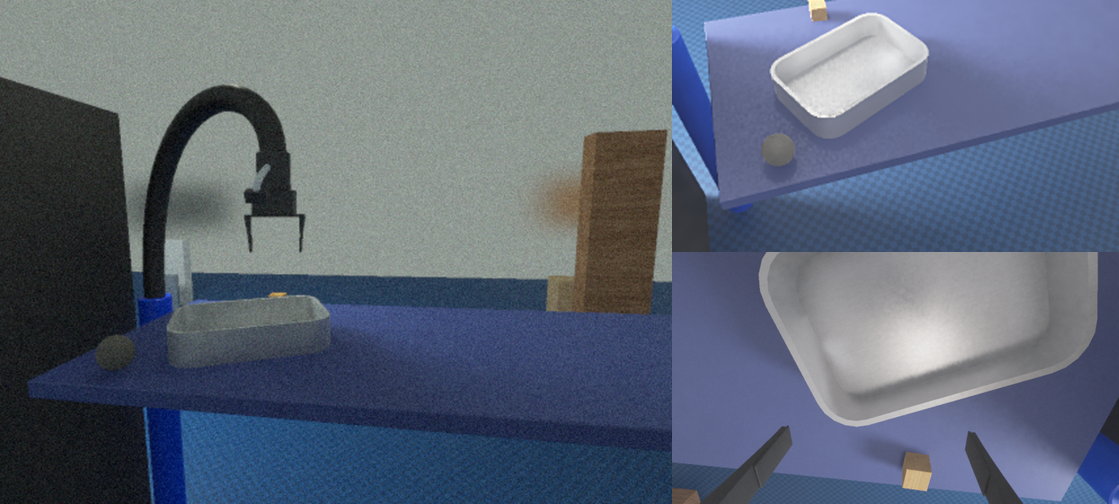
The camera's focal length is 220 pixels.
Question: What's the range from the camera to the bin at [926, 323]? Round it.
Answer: 27 cm.

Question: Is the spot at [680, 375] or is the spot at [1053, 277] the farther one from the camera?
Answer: The spot at [680, 375].

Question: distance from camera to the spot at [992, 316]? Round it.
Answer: 27 cm.

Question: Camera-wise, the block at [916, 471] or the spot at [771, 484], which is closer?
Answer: The block at [916, 471].

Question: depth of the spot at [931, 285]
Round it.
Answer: 26 cm.

